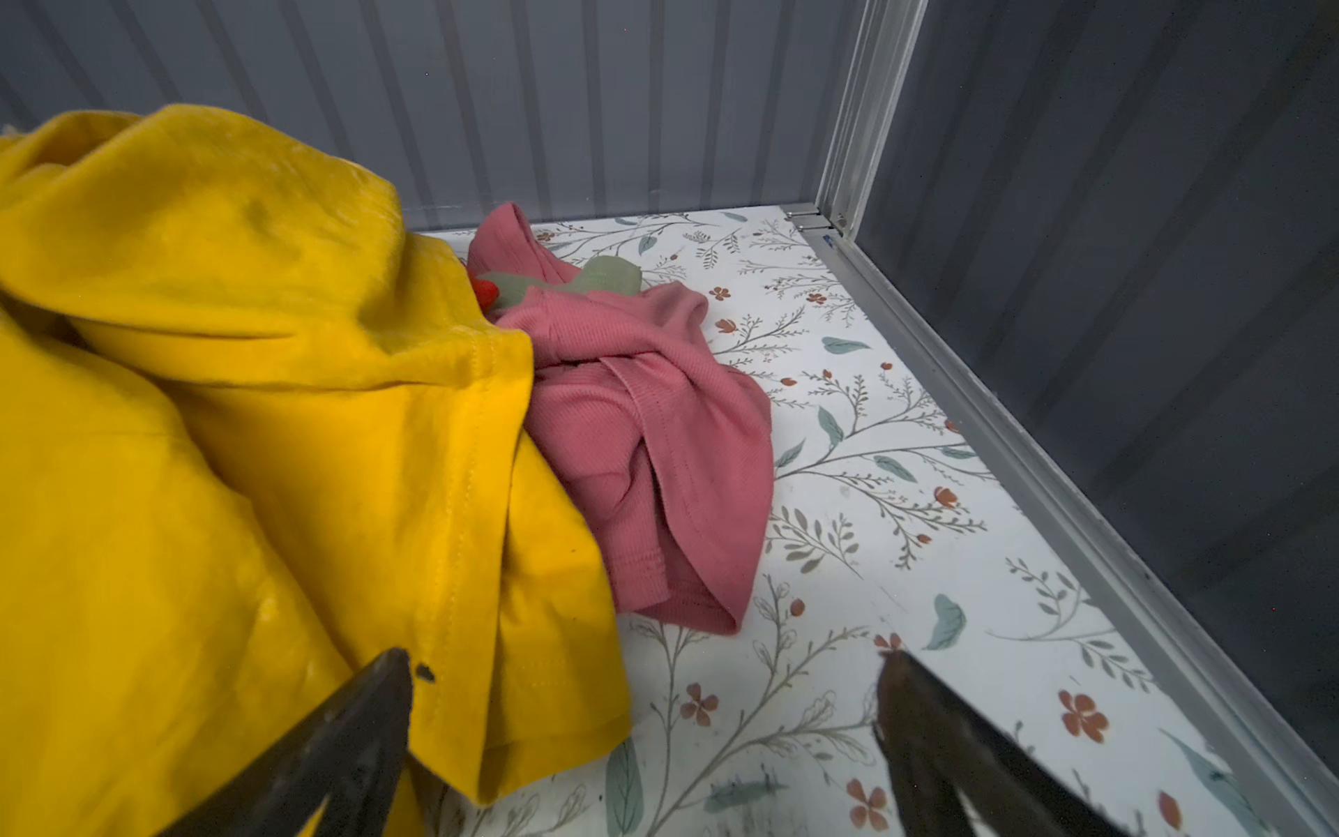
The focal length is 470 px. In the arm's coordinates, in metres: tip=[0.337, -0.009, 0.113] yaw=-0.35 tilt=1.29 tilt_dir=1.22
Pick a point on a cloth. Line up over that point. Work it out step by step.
Cloth: at (648, 423)
Spot straight below the gripper: (637, 791)
Error right in the picture ≈ 0.003 m
Error up in the picture ≈ 0.104 m
Picture right, in the arm's axes = (cos(yaw), sin(yaw)) = (cos(-0.35), sin(-0.35)) = (0.939, -0.343)
Picture up, in the arm's axes = (-sin(yaw), cos(yaw)) = (0.343, 0.939)
Move = error right × picture right + error up × picture up = 0.003 × (0.939, -0.343) + 0.104 × (0.343, 0.939) = (0.038, 0.097) m
Goal = tip + move = (0.337, -0.009) + (0.038, 0.097) = (0.375, 0.088) m
Distance to move = √(0.038² + 0.097²) = 0.104 m
Lined up already (within 0.02 m)? 0.104 ≥ 0.02, so no
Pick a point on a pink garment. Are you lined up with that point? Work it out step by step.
Pink garment: at (504, 248)
Spot straight below the gripper: (637, 791)
Error right in the picture ≈ -0.107 m
Error up in the picture ≈ 0.319 m
Picture right, in the arm's axes = (cos(yaw), sin(yaw)) = (cos(-0.35), sin(-0.35)) = (0.939, -0.343)
Picture up, in the arm's axes = (-sin(yaw), cos(yaw)) = (0.343, 0.939)
Move = error right × picture right + error up × picture up = -0.107 × (0.939, -0.343) + 0.319 × (0.343, 0.939) = (0.009, 0.336) m
Goal = tip + move = (0.337, -0.009) + (0.009, 0.336) = (0.346, 0.327) m
Distance to move = √(0.009² + 0.336²) = 0.336 m
Lined up (within 0.02 m)? 0.336 ≥ 0.02, so no
